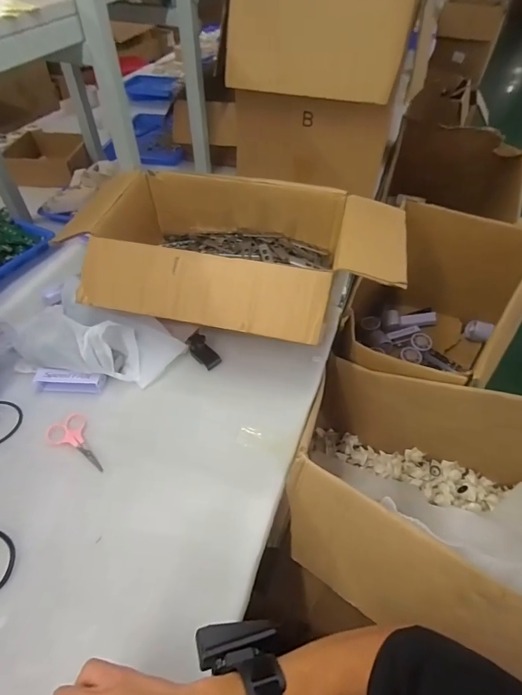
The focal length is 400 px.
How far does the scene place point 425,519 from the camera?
2.125ft

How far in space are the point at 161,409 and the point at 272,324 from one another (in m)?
0.224

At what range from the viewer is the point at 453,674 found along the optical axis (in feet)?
0.987

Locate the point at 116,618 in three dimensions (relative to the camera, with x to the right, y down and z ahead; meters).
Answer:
(-0.165, 0.309, 0.452)

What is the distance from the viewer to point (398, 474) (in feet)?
2.671

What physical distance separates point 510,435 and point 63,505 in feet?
2.572

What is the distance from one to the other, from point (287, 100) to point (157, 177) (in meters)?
0.348

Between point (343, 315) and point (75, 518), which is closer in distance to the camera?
point (75, 518)

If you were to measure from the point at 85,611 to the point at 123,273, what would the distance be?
1.441 feet

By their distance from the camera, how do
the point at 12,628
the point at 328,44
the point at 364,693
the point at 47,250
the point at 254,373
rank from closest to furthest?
the point at 364,693 → the point at 12,628 → the point at 254,373 → the point at 328,44 → the point at 47,250

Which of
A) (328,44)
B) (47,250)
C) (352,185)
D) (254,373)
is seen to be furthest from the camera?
(352,185)

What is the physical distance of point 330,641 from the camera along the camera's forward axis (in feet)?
1.173

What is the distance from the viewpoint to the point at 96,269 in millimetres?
602

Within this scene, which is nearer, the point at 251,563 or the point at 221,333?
the point at 251,563

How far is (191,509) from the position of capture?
51.7 cm

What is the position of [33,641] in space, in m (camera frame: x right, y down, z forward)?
(-0.246, 0.319, 0.430)

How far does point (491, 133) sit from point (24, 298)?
133.4 cm

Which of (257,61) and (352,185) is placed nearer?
(257,61)

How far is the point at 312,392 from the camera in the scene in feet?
2.125

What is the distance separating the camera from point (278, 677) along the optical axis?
322 mm

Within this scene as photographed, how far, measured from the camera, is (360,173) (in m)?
0.966

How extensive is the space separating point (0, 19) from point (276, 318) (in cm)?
50.8

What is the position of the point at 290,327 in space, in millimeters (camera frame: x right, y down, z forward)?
(42, -28, 560)
